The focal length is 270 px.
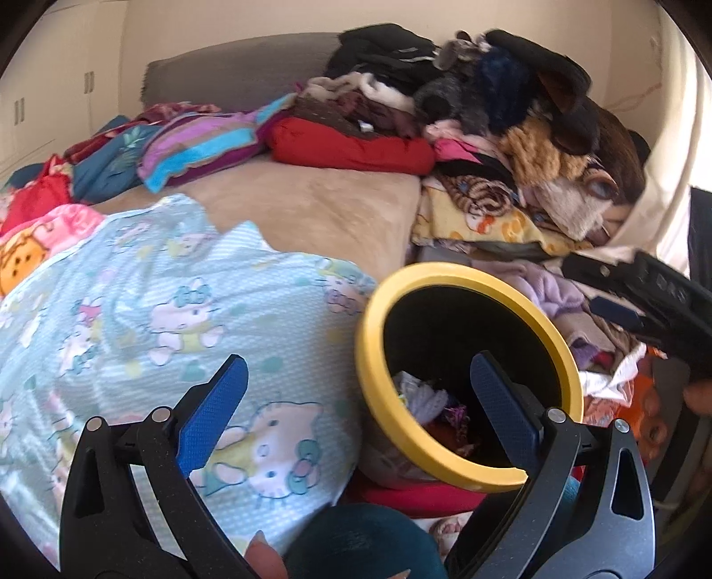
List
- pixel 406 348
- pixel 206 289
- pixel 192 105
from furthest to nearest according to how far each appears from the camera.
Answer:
pixel 192 105 → pixel 406 348 → pixel 206 289

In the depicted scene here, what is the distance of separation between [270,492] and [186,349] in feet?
0.523

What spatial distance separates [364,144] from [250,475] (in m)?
0.805

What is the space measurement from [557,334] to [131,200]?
36.54 inches

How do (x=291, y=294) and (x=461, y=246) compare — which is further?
(x=461, y=246)

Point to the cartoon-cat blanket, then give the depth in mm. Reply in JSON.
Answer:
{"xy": [146, 311], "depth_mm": 255}

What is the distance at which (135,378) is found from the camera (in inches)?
7.35

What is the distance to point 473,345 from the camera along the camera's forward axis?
14.53 inches

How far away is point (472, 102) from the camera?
635 mm

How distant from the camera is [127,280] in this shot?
10.73 inches

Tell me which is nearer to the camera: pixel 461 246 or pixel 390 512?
pixel 390 512

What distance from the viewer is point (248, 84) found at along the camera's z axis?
3.789ft

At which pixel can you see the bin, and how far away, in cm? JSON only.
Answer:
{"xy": [369, 382], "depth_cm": 19.3}

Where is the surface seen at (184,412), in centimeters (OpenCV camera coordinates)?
(-5.1, 3.9, 6.4)

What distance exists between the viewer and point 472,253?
82.4 cm

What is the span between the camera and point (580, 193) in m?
0.574

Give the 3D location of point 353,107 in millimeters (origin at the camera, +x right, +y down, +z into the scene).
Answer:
(-5, -547, 726)

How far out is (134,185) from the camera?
590 millimetres

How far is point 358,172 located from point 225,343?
0.622 metres
